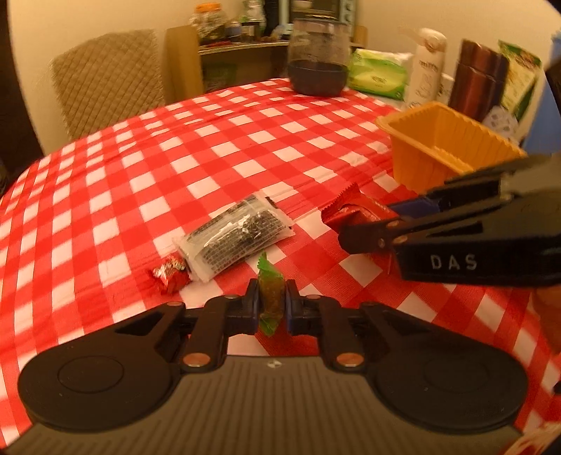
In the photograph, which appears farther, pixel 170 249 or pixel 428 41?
pixel 428 41

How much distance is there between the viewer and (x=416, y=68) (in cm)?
39.5

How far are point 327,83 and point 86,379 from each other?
510mm

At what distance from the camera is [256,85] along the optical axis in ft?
1.664

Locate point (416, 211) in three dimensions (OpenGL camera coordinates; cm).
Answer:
(9.4, 0.6, -15.3)

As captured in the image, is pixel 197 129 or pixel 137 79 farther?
pixel 137 79

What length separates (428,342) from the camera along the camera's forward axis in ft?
0.197

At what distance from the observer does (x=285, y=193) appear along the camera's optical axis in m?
0.245

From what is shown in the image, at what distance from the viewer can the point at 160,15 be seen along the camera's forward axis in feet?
2.621

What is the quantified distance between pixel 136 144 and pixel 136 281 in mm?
232

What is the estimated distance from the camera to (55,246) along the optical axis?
0.629 feet

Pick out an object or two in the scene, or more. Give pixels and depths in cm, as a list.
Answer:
- red-checked tablecloth [175, 168]: 27.8 cm
- green-wrapped candy [270, 298]: 12.9 cm
- small red candy [170, 273]: 16.2 cm

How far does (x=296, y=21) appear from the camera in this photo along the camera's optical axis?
37.7cm

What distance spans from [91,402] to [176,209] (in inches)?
8.18

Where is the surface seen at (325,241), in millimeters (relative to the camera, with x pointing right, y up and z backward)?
(41, -17, -203)

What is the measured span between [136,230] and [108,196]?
76 mm

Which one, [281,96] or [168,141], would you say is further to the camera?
[281,96]

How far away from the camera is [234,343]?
0.146 meters
